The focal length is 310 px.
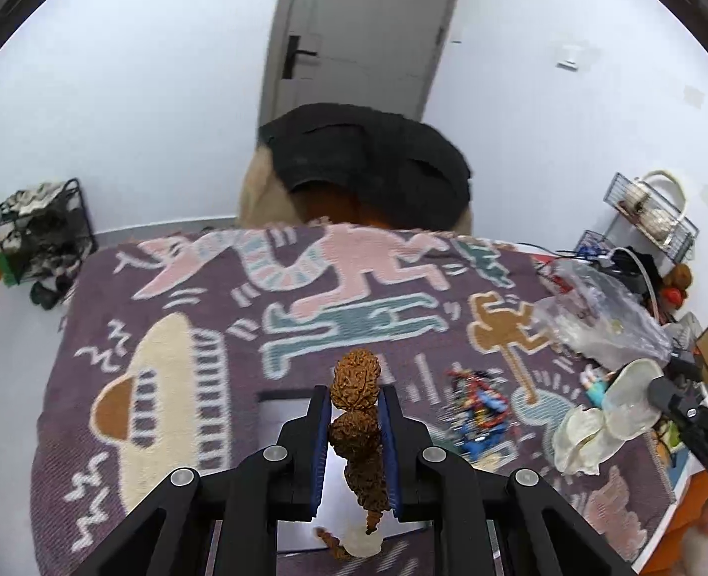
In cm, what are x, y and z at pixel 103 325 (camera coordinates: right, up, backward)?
(-28.1, -3.4, -25.8)

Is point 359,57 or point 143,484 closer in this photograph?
point 143,484

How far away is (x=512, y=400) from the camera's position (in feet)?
0.99

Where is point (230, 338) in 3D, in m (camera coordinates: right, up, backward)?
(-0.126, -0.050, -0.294)

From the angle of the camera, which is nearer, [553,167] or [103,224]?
[553,167]

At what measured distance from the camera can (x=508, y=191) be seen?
1070 millimetres

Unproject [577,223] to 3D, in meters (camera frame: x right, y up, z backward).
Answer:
(0.722, 0.227, -0.791)

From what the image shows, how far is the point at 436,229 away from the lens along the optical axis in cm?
63.0

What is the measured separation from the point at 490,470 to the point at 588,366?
0.26m

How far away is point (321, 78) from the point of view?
125.3cm

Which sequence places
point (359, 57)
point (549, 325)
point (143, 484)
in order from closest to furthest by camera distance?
point (143, 484) → point (549, 325) → point (359, 57)

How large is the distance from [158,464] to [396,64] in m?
1.76

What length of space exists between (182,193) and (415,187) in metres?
1.35

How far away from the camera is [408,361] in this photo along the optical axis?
31.9 cm

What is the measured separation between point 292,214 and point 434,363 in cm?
39.4

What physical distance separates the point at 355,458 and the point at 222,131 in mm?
1588

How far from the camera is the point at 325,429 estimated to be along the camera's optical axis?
0.299 ft

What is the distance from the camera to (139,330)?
0.27 meters

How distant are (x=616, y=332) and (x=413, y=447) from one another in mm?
485

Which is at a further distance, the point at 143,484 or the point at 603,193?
the point at 603,193

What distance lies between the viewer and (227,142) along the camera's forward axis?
1.33 meters

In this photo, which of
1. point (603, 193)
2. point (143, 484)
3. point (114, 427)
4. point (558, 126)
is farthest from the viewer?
point (558, 126)

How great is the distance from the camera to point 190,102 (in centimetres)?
111.3
